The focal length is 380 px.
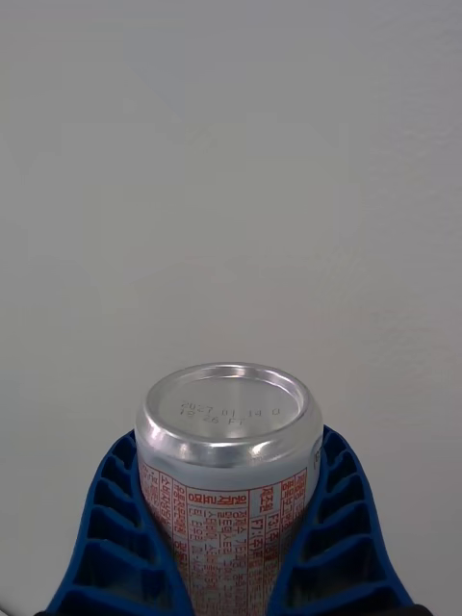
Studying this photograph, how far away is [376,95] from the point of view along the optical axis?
0.669 feet

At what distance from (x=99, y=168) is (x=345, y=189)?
166 mm

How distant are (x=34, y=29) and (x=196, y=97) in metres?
0.125

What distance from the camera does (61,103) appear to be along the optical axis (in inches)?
10.15

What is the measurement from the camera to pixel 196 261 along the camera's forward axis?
0.853 feet

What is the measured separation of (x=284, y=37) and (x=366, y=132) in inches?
2.77

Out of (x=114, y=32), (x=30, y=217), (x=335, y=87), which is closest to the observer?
(x=335, y=87)

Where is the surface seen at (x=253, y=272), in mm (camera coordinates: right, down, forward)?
(17, -25, 251)

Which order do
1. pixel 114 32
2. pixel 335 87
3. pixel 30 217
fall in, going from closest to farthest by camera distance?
pixel 335 87, pixel 114 32, pixel 30 217

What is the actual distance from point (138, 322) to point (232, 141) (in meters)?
0.145

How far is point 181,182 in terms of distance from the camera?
0.249m

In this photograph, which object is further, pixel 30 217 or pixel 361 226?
pixel 30 217

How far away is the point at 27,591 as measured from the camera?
1.442 ft

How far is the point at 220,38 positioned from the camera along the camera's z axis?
8.61 inches

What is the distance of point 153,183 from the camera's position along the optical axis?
254 millimetres

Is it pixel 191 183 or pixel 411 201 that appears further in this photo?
pixel 191 183

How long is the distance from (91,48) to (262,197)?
0.485 ft

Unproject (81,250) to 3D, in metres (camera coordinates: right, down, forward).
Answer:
(-0.110, -0.045, 0.285)

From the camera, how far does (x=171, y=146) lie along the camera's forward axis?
0.802 ft

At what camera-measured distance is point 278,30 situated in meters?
0.209

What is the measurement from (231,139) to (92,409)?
24.3 cm

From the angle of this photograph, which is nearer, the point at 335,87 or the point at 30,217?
the point at 335,87

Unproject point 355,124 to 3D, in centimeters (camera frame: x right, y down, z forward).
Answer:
(7.2, -10.5, 21.1)
